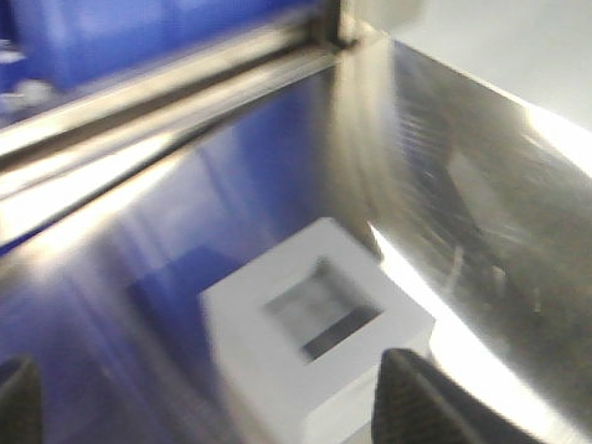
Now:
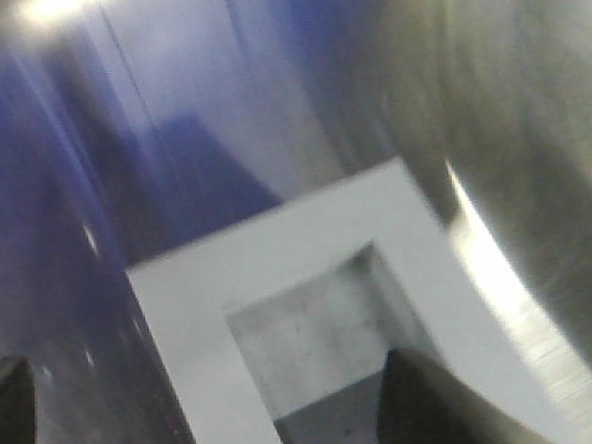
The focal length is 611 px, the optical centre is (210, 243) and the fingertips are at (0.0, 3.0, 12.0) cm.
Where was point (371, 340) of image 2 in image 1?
[334, 305]
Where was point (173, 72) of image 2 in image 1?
[183, 229]
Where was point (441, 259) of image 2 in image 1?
[361, 257]
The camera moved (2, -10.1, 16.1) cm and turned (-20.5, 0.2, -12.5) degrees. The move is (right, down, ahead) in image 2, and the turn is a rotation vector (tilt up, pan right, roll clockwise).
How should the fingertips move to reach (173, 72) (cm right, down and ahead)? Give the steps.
Same point in image 1: (183, 229)
Lens distortion: small
Without the rotation = (183, 229) rotated by (20.5, -0.2, 12.5) degrees = (208, -6)
Disparity in y = -6 - 72 = -78 px
Pixels from centre = -6 - 243 = -249 px
Depth = (focal length * move down - pixels from centre * move ahead) / disparity = (611 * (-10.1) - (-249) * 16.1) / (-78) = (-6171.1 - (-4008.9)) / (-78) = -2162.2 / (-78) = 27.7 cm
Right of the camera = (x - centre x) * depth / focal length = (173 - 210) * 27.7 / 611 = -1.7 cm
Down from the camera = (y - centre y) * depth / focal length = (72 - 243) * 27.7 / 611 = -7.8 cm
From the fingertips = (right, down, depth) - fingertips = (-1.7, -7.8, 27.7) - (0.0, 3.0, 12.0) = (-1.7, -10.8, 15.7) cm
Would the fingertips close on that exact spot? no
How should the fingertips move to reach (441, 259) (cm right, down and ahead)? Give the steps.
Same point in image 1: (361, 257)
Lens distortion: small
Without the rotation = (361, 257) rotated by (20.5, -0.2, 12.5) degrees = (384, 67)
Disparity in y = 67 - 259 = -192 px
Pixels from centre = 67 - 243 = -176 px
Depth = (focal length * move down - pixels from centre * move ahead) / disparity = (611 * (-10.1) - (-176) * 16.1) / (-192) = (-6171.1 - (-2833.6)) / (-192) = -3337.5 / (-192) = 17.4 cm
Right of the camera = (x - centre x) * depth / focal length = (441 - 210) * 17.4 / 611 = 6.6 cm
Down from the camera = (y - centre y) * depth / focal length = (259 - 243) * 17.4 / 611 = 0.5 cm
From the fingertips = (right, down, depth) - fingertips = (6.6, 0.5, 17.4) - (0.0, 3.0, 12.0) = (6.6, -2.5, 5.4) cm
Would the fingertips close on that exact spot? no
